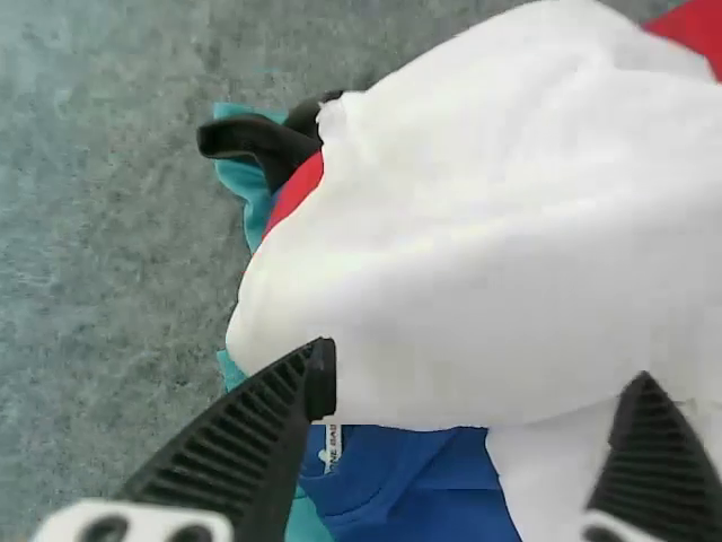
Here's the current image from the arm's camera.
(1) How far away does the white shirt at (x=508, y=226) sit from the point where this was shot?
(A) 118 millimeters
(B) 30 millimeters
(C) 59 millimeters
(D) 235 millimeters
Solution: A
(2) What's the depth of the spot at (x=293, y=338) in this frame?
(A) 90 millimeters
(B) 141 millimeters
(C) 58 millimeters
Solution: B
(3) I'm trying to figure out if the spot at (x=20, y=430) or the spot at (x=323, y=342) is closer to the camera. Which?
(A) the spot at (x=20, y=430)
(B) the spot at (x=323, y=342)
Solution: B
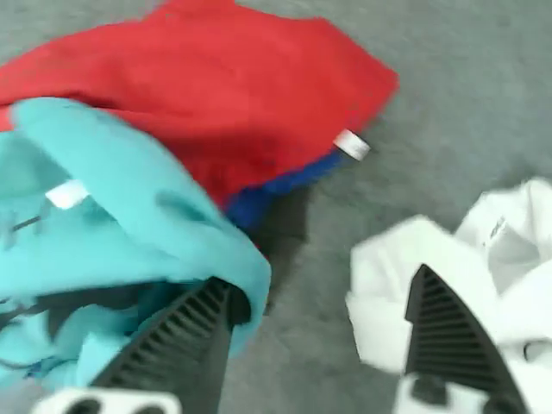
(4) How far away does the spot at (x=392, y=108) sit from the point where this was shot?
(A) 1119 millimeters
(B) 257 millimeters
(C) 536 millimeters
Solution: B
(5) What's the depth of the teal shirt at (x=112, y=197) in this frame?
(A) 62 millimeters
(B) 120 millimeters
Solution: B
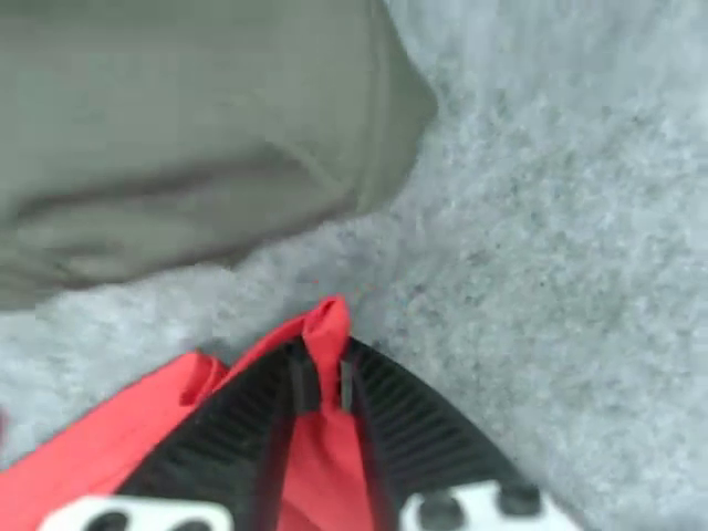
(6) How far away does the spot at (x=215, y=96) sit from the point where this was shot?
(A) 43 millimeters
(B) 71 millimeters
(C) 195 millimeters
(D) 118 millimeters
Solution: D
(7) What's the depth of the olive shirt at (x=188, y=132) in this frame?
(A) 20 millimeters
(B) 65 millimeters
(C) 119 millimeters
(D) 36 millimeters
Solution: C
